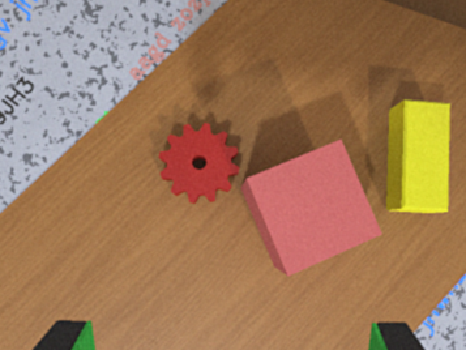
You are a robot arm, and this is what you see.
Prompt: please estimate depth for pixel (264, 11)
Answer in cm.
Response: 28.4 cm

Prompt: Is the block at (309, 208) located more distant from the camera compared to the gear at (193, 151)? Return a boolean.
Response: false

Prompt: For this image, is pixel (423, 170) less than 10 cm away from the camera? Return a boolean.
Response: false

